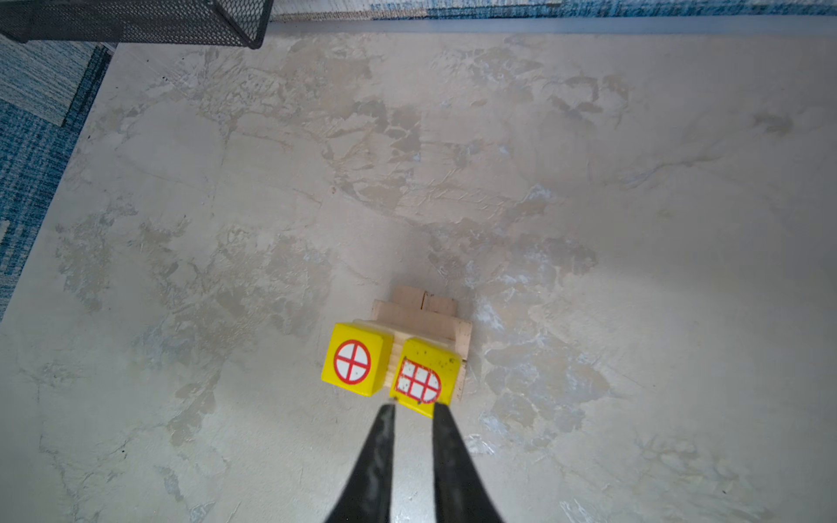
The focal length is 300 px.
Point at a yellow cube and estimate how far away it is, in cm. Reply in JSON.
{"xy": [428, 365], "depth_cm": 14.4}
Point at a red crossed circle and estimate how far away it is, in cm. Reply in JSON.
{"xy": [353, 364], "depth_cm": 15.3}
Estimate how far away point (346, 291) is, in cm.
26.2
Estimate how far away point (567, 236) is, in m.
0.227
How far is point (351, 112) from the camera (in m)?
0.298
